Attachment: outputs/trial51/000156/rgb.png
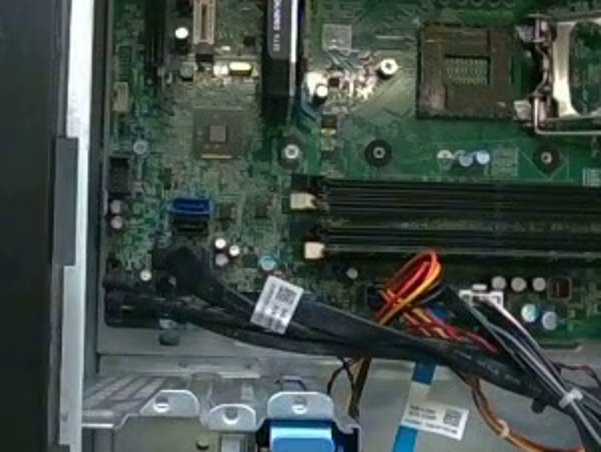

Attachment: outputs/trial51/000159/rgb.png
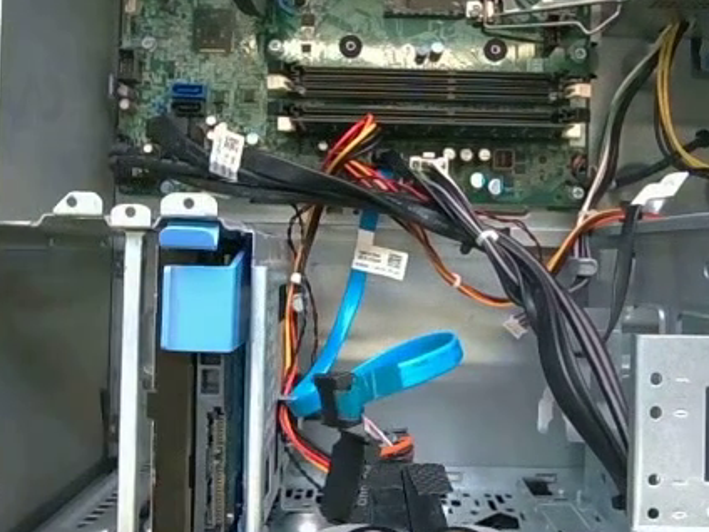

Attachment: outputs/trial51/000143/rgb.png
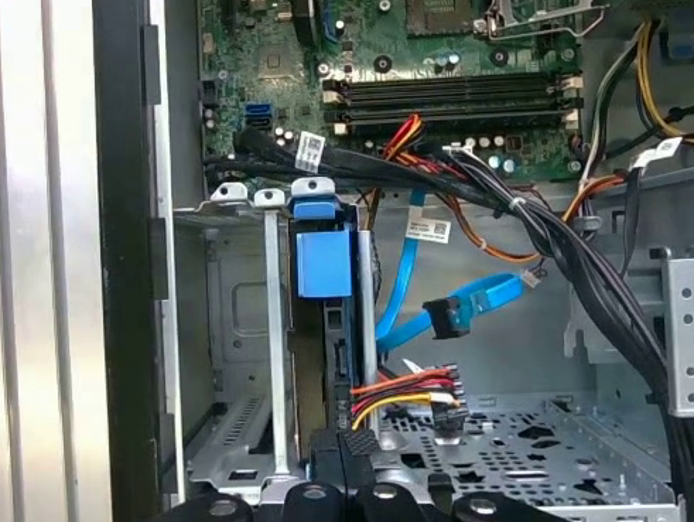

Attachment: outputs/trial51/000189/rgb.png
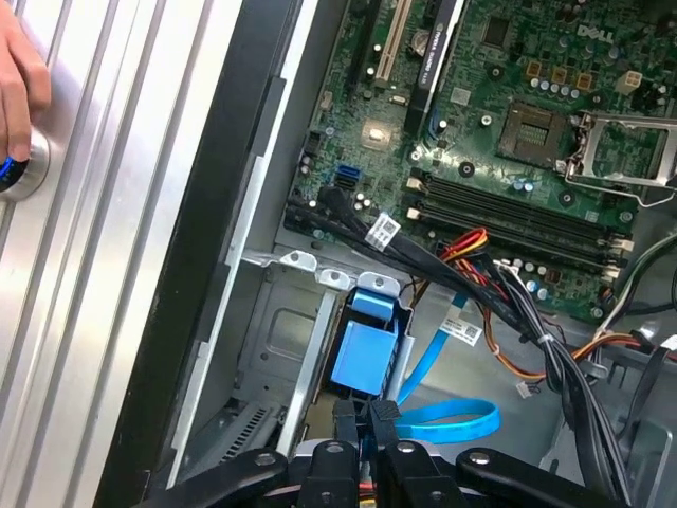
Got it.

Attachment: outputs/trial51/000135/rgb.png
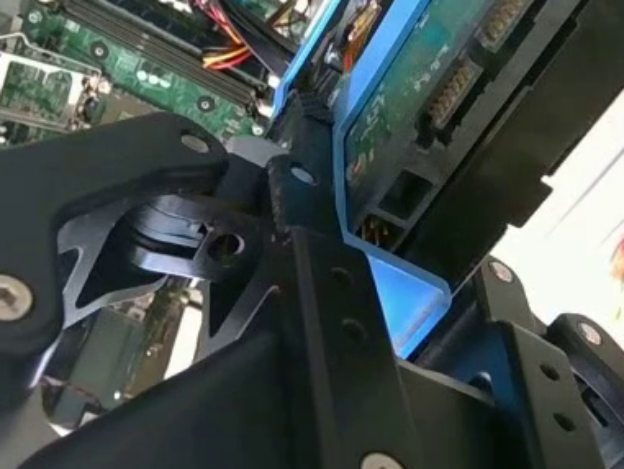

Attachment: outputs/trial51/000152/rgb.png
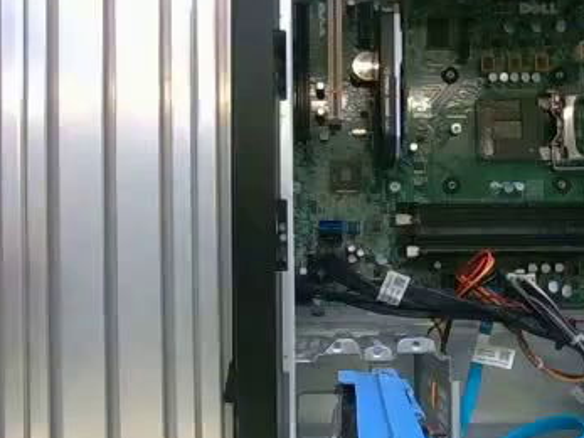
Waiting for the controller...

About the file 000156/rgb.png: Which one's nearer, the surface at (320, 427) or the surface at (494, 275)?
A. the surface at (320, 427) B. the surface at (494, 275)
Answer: A. the surface at (320, 427)
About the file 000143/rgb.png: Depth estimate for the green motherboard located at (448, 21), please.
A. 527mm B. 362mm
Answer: B. 362mm
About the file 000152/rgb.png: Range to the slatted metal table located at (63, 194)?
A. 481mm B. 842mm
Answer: A. 481mm
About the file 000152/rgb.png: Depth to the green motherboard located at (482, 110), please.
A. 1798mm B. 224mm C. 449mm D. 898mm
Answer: C. 449mm
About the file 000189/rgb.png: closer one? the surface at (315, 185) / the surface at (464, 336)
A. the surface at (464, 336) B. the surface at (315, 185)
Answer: A. the surface at (464, 336)
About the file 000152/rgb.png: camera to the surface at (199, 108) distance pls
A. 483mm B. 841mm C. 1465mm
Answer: A. 483mm
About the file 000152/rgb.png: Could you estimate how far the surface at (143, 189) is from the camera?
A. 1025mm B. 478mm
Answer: B. 478mm
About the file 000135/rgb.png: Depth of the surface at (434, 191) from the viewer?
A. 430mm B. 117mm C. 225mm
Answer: B. 117mm
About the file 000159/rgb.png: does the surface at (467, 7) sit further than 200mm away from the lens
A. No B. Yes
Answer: B. Yes
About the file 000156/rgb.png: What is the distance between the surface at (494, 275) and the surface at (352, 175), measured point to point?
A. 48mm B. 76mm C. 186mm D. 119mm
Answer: B. 76mm
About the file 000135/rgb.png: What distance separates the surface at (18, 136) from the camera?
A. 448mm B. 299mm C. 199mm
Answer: A. 448mm
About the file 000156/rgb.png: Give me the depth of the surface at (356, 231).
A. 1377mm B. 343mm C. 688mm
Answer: B. 343mm
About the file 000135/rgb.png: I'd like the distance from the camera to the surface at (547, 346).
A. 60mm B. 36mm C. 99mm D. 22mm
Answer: C. 99mm
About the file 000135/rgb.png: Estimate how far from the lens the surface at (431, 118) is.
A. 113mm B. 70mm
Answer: A. 113mm
